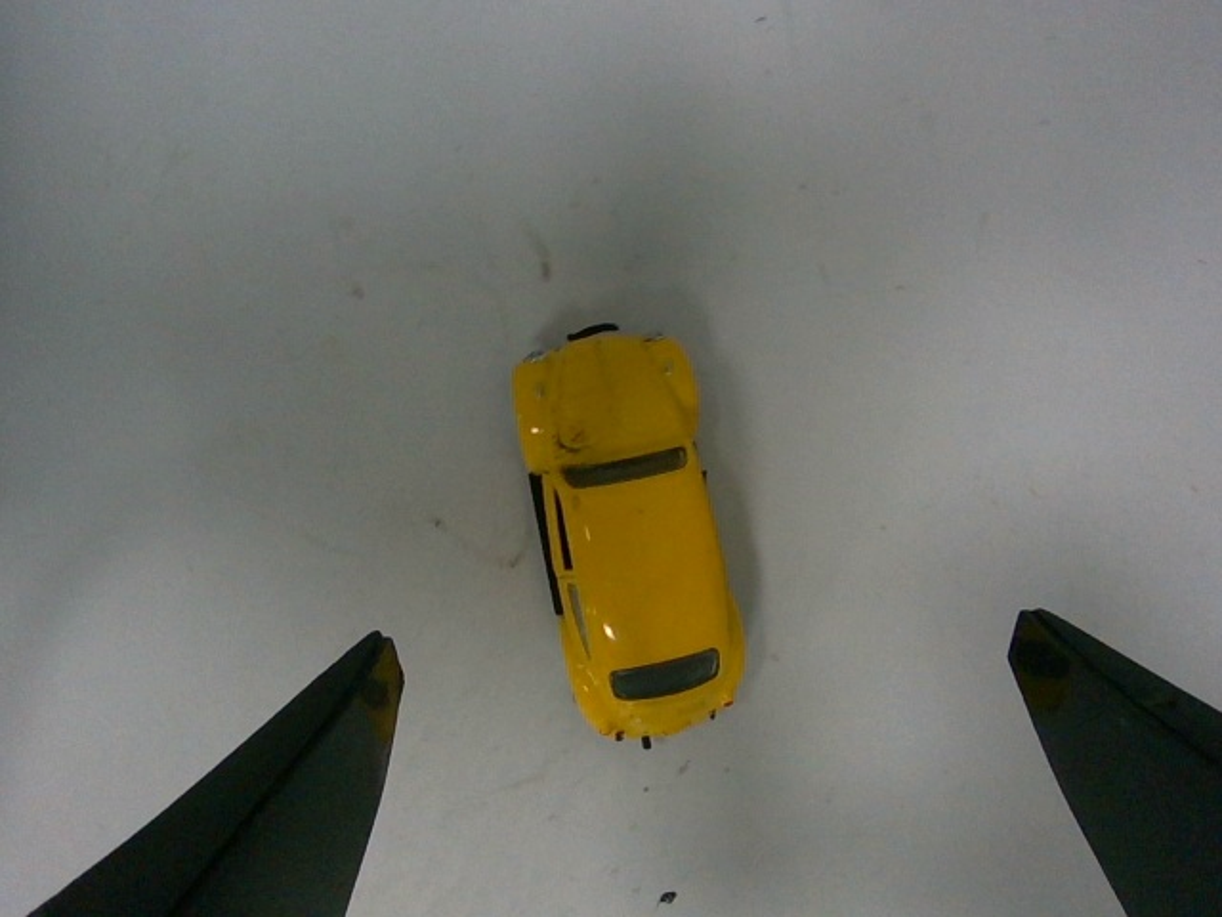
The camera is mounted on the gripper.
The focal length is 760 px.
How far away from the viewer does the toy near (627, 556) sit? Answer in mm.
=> Estimated at 167 millimeters.
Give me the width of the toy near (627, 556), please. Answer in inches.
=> Approximately 1.7 inches.
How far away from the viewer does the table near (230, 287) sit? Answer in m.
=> I'd say 0.200 meters.
